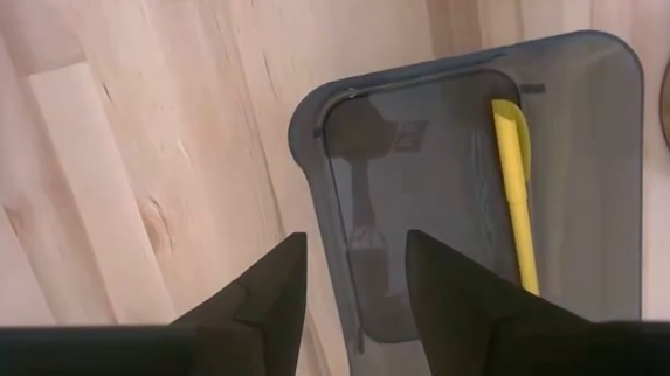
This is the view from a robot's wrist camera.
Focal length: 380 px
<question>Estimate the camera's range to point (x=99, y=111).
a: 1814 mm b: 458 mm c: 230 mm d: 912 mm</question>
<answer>c</answer>
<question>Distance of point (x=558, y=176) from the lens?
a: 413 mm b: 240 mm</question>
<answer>b</answer>
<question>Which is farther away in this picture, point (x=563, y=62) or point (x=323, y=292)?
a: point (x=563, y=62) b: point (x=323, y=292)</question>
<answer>b</answer>
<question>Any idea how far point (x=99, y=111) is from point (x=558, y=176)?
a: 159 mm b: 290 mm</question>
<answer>b</answer>
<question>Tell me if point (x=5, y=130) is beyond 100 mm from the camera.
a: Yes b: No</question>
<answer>a</answer>
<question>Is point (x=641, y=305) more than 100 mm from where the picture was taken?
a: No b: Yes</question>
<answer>b</answer>
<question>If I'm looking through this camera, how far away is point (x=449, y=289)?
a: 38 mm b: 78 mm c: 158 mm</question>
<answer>b</answer>
